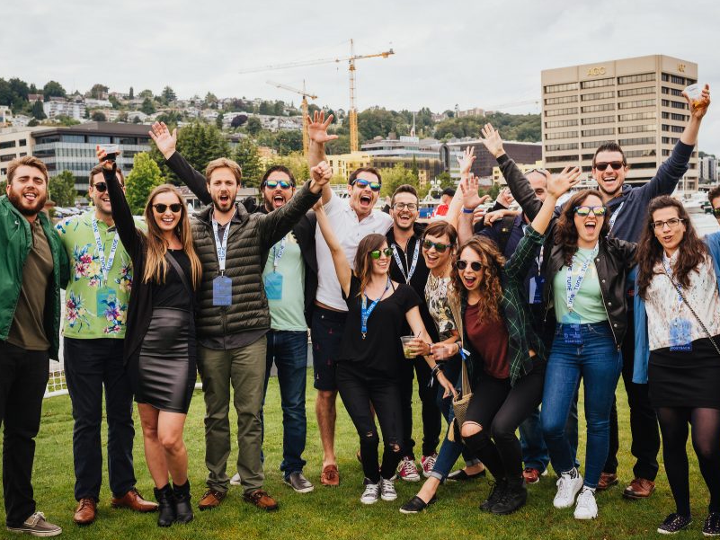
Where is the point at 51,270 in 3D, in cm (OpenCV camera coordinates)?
(-201, 1, 448)

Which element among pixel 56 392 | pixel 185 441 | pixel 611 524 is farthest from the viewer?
pixel 56 392

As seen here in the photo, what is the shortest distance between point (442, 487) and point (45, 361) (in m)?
2.98

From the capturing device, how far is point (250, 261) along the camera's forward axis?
4810 millimetres

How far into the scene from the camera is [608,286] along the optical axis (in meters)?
4.47

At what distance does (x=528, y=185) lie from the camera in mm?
4859

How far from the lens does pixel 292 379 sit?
523 cm

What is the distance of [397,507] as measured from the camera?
192 inches

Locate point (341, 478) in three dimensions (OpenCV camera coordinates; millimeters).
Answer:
(-154, 1693, 5610)

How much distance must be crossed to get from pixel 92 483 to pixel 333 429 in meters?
1.82

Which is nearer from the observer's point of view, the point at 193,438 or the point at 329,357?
the point at 329,357

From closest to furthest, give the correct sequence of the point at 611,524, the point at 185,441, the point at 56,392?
the point at 611,524 < the point at 185,441 < the point at 56,392

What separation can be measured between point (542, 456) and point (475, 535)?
1305mm

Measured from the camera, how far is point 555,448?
478cm

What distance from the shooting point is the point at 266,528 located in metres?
4.52

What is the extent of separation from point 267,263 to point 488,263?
5.45ft

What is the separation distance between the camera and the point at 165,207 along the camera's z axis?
4498 mm

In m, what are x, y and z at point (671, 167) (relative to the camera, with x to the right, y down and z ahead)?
(2.29, -0.76, 5.14)

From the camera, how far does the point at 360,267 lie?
4.97 metres

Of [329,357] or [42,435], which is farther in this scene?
[42,435]

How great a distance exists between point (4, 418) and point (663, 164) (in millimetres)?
4878

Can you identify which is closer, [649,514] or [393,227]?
[649,514]

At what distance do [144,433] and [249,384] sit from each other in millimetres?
764
